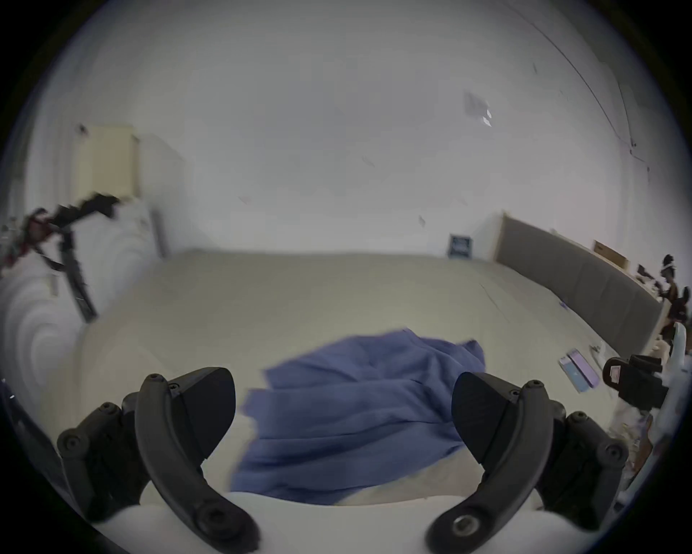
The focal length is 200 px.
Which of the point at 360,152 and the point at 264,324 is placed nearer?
the point at 264,324

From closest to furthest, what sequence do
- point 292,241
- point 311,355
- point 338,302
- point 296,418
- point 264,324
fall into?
point 296,418, point 311,355, point 264,324, point 338,302, point 292,241

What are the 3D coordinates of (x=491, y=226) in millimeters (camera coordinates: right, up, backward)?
(966, 347, -1122)

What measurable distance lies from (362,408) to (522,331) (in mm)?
583

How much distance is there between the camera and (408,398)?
1.033 feet

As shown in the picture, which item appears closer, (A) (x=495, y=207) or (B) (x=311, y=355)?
(B) (x=311, y=355)

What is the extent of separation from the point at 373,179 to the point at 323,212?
0.310 m

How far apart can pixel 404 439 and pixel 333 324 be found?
1.064 ft

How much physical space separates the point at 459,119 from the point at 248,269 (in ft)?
4.506

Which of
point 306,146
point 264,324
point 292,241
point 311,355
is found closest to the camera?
point 311,355

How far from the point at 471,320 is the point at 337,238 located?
75.8 centimetres

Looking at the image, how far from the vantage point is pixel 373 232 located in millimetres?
1076

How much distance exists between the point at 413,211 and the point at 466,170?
1.441 feet

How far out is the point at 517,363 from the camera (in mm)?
382

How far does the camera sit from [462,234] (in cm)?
113.5

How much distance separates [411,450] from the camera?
0.759 ft

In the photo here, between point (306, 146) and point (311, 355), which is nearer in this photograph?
point (311, 355)

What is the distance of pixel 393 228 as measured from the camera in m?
1.082

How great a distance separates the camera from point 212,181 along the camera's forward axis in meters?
0.861

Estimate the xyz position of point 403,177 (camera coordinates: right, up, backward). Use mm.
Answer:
(296, 527, -969)

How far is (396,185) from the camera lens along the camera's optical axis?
98.5cm

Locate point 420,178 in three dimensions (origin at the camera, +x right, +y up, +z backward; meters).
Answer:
(0.400, 0.539, -0.976)

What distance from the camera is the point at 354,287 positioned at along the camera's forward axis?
708 millimetres
